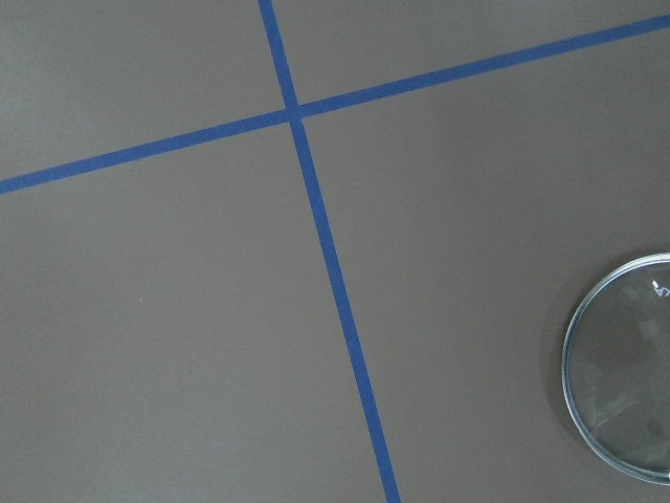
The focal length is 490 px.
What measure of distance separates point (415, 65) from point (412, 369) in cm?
23.4

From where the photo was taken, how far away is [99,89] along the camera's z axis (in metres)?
0.372

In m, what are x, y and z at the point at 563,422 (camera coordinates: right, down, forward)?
(0.176, 0.130, 0.373)

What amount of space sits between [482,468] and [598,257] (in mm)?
186

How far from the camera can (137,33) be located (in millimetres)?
373

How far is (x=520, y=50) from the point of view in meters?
0.376

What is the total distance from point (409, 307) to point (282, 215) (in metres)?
0.121

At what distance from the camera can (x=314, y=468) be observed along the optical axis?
37.0cm

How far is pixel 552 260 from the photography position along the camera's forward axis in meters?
0.374

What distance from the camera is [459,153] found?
1.229ft

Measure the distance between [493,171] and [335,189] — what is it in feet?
0.402

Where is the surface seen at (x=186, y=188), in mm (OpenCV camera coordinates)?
(-113, -50, 372)

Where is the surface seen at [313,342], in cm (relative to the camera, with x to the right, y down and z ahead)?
(-1.6, 6.8, 37.1)

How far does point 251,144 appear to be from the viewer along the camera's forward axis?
1.223 ft

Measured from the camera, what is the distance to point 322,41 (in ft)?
1.228

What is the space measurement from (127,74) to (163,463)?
29.8cm

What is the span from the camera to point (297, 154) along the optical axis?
0.373m

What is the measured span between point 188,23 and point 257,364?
0.266m
